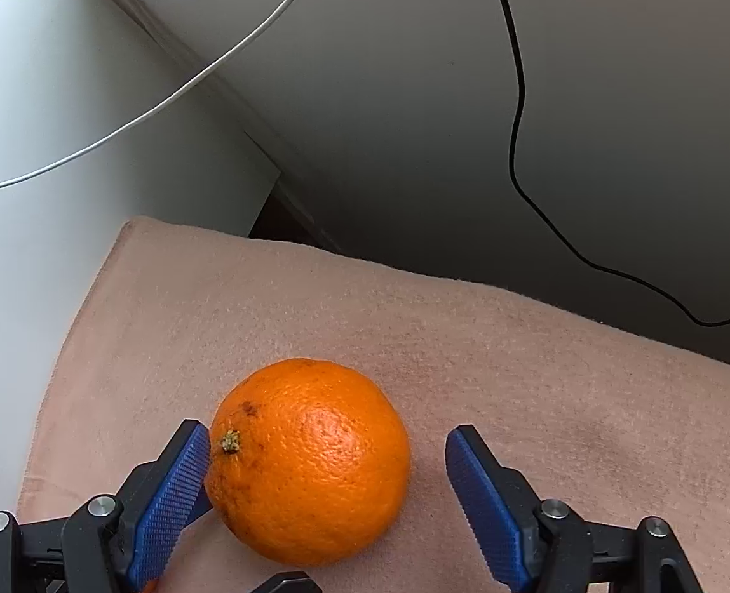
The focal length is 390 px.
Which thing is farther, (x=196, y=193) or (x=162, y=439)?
(x=196, y=193)

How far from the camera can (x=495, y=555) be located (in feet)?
0.225

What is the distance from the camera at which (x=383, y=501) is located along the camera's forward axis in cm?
10.3

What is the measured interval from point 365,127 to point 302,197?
0.617 ft

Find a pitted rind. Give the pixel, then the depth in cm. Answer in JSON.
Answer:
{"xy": [308, 461], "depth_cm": 9.8}

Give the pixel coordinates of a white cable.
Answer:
(67, 159)

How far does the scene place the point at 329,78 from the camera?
245 mm

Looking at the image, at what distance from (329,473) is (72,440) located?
0.239 m

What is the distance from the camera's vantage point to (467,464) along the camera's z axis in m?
0.094

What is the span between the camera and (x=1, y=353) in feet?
0.638

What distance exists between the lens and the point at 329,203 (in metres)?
0.440

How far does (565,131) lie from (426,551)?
8.89 inches

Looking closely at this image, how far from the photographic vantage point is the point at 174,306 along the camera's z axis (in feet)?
0.704

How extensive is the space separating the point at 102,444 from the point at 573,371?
26.5 cm

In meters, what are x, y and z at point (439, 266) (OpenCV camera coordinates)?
(0.088, -0.035, 0.453)

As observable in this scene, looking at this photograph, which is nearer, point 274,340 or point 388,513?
point 388,513

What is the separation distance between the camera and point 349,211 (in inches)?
17.14

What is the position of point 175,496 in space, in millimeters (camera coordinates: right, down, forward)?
(-46, 49, 79)

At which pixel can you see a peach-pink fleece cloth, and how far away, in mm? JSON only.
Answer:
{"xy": [544, 370], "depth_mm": 129}

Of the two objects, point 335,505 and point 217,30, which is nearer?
point 335,505

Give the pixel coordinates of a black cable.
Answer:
(511, 163)
